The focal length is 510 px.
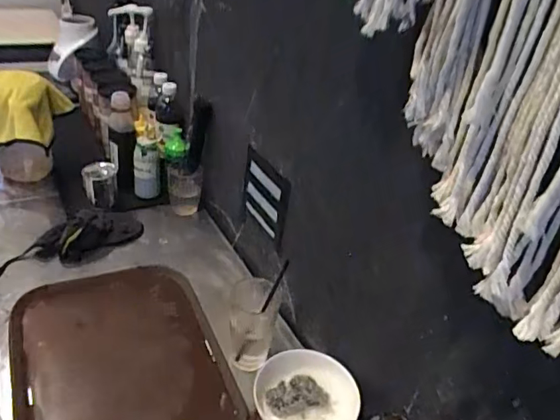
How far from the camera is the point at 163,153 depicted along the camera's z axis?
1153 millimetres

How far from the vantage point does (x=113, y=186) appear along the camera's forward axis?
3.618 ft

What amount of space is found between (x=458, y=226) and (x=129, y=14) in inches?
40.96

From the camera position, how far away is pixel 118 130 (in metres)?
1.14

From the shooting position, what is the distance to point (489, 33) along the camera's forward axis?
387mm

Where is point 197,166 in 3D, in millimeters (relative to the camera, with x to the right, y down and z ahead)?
(-187, -98, 1134)

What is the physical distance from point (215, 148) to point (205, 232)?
180 millimetres

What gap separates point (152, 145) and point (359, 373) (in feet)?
2.17

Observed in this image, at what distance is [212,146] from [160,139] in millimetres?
147

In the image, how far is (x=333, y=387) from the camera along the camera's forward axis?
74.7cm

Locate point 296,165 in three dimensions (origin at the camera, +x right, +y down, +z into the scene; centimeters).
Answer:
(2.5, -6.8, 77.1)

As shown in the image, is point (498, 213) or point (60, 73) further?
point (60, 73)

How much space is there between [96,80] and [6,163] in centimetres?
33.7

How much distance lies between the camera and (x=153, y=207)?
1.13 m

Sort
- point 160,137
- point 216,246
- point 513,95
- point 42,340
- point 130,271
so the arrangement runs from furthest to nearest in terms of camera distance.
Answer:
point 160,137 → point 216,246 → point 130,271 → point 42,340 → point 513,95

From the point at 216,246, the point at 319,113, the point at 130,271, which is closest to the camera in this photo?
the point at 319,113

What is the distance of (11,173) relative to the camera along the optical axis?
1.12m

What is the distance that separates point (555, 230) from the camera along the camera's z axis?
0.37 metres

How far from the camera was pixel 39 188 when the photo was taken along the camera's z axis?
1.13 m

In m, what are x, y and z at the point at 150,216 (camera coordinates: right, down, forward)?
(-0.288, 0.014, 1.115)

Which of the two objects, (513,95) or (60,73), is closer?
(513,95)

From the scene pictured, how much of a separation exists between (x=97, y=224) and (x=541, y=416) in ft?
2.69

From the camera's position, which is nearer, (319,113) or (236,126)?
(319,113)
